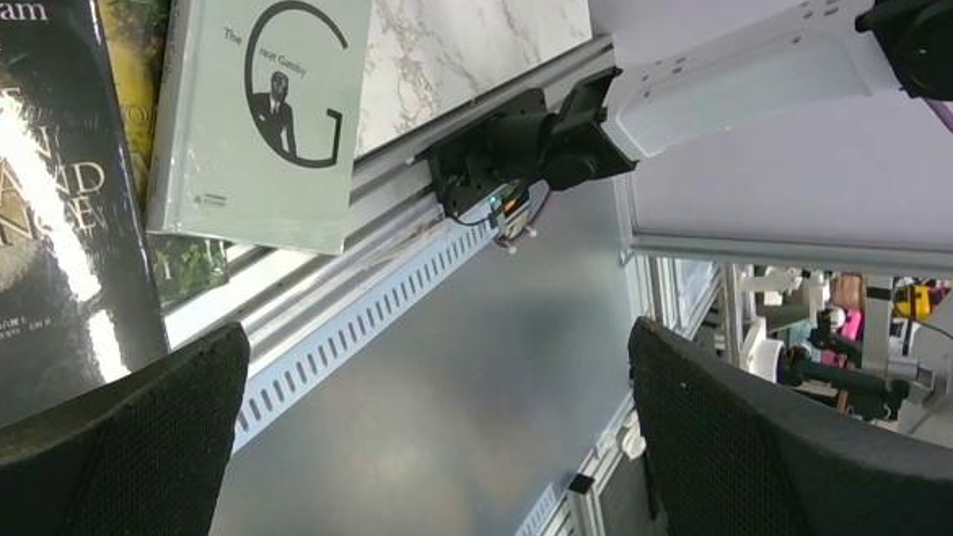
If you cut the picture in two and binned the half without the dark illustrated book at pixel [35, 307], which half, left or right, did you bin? right
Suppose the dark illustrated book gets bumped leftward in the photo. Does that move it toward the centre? no
